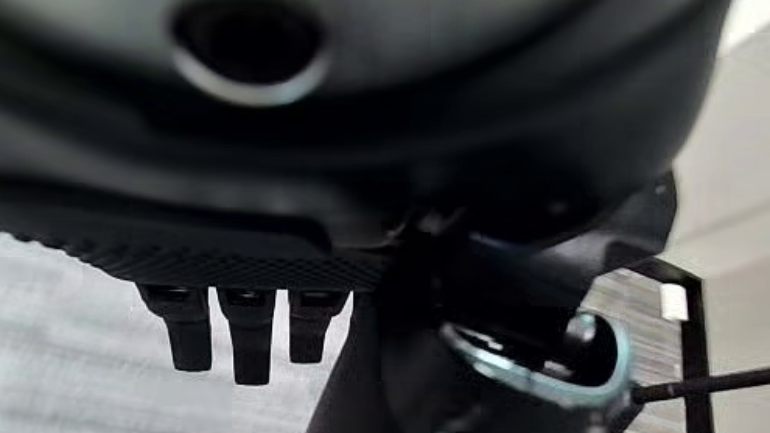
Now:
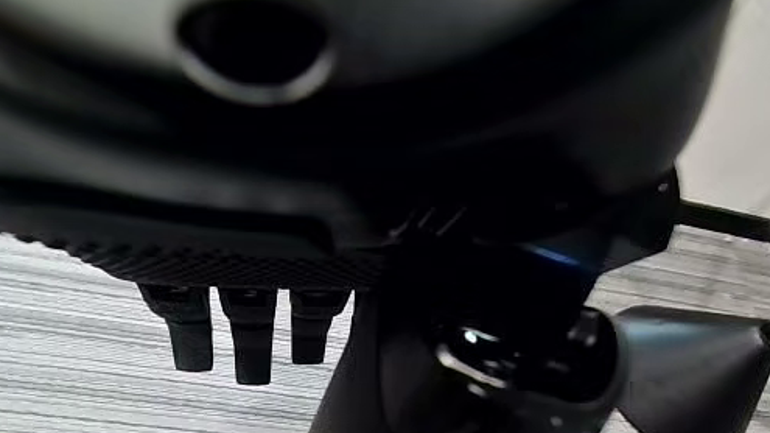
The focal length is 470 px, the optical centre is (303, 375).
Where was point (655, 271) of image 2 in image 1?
hidden
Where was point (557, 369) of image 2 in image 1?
on the gripper
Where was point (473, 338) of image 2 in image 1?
moved
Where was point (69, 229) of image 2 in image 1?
on the gripper
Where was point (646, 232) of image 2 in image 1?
on the gripper
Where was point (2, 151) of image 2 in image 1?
on the gripper
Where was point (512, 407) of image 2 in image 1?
on the gripper
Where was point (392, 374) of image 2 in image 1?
on the gripper
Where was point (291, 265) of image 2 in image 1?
on the gripper
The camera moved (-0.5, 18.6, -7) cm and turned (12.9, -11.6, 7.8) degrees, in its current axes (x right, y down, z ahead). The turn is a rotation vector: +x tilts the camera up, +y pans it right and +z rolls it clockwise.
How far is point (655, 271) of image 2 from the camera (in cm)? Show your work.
In image 1: hidden, so can't triangulate
Estimated depth ≈ 71.7 cm
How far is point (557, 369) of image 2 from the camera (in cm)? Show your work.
In image 1: it moves with the camera, so can't triangulate
Estimated depth ≈ 7.2 cm
